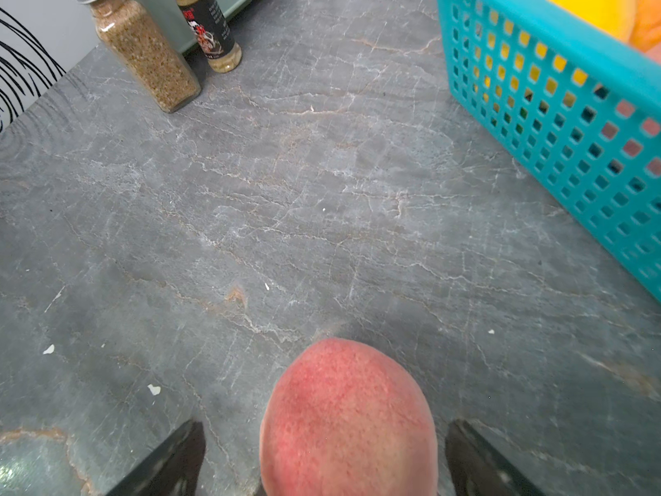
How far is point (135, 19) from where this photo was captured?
0.244 metres

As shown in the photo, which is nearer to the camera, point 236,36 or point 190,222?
point 190,222

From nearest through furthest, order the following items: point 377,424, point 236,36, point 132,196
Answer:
point 377,424, point 132,196, point 236,36

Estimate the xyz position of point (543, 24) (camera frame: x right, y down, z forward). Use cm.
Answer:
(8.4, -8.2, 11.0)

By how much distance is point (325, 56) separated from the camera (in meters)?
0.293

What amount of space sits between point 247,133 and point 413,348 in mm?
236

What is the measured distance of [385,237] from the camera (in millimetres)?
203

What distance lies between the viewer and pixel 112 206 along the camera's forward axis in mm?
279

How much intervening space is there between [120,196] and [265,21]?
261 mm

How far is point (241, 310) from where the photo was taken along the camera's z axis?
0.207 m

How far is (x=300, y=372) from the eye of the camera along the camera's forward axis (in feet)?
0.411

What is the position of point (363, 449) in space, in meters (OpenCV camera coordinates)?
(0.012, 0.066, 0.098)

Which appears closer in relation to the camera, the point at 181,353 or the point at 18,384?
the point at 181,353

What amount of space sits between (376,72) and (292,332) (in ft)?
0.774

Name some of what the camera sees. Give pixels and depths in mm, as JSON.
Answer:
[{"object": "pink peach", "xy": [348, 416], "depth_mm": 104}]

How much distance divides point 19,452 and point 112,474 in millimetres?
90

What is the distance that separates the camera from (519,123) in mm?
171

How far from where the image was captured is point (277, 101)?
28.3 centimetres
